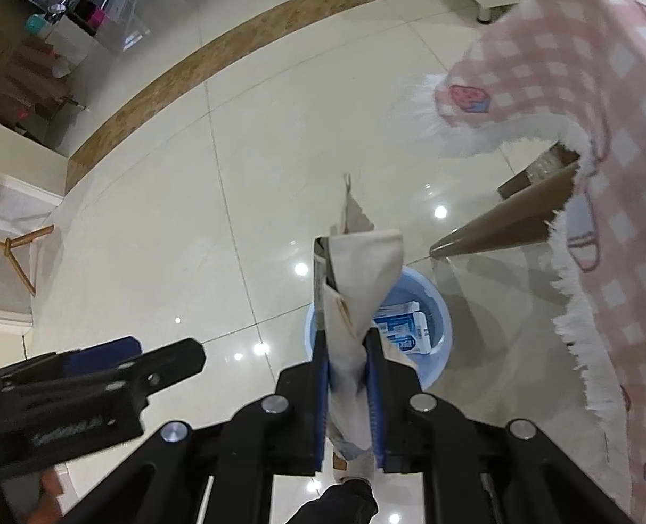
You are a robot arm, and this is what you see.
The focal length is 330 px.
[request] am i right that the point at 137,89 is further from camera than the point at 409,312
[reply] Yep
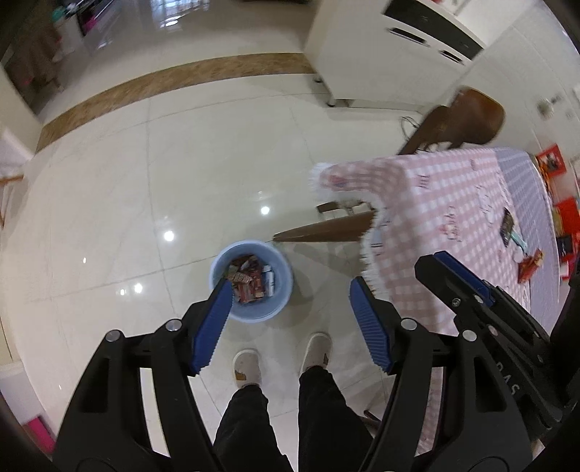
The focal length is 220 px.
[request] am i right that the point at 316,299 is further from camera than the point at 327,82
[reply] Nope
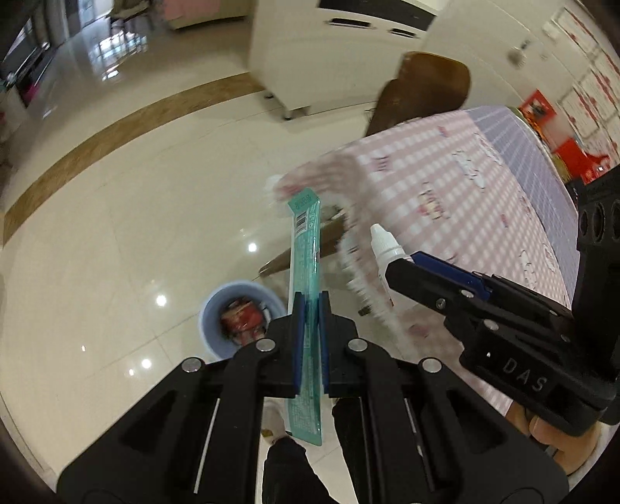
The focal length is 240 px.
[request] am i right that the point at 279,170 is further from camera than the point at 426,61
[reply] Yep
